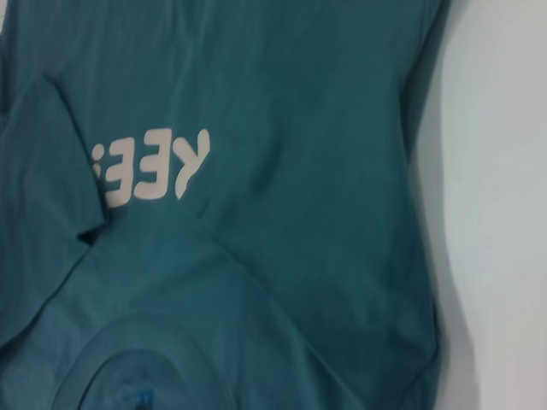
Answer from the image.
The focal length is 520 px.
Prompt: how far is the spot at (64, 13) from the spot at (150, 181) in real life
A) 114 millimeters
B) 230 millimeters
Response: B

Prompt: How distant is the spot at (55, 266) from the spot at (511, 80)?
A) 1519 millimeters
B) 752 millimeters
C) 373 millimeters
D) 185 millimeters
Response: C

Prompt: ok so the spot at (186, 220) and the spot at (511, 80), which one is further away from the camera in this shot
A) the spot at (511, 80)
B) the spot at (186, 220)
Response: B

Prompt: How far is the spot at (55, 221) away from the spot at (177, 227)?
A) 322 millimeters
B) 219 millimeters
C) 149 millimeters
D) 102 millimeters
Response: C

